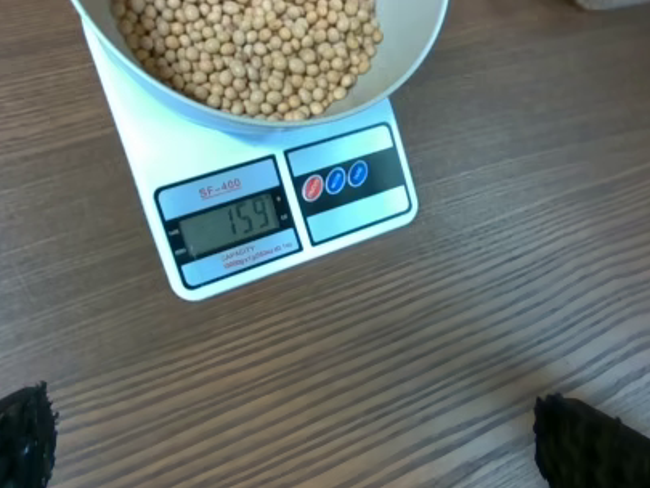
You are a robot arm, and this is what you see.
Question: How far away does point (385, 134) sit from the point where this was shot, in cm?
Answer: 30.8cm

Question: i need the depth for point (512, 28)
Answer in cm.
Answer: 36.7cm

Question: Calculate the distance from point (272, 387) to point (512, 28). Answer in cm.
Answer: 29.3cm

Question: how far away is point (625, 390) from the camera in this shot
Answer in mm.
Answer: 373mm

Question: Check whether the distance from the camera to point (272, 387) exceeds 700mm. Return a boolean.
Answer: False

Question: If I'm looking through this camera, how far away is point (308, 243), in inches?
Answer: 11.6in

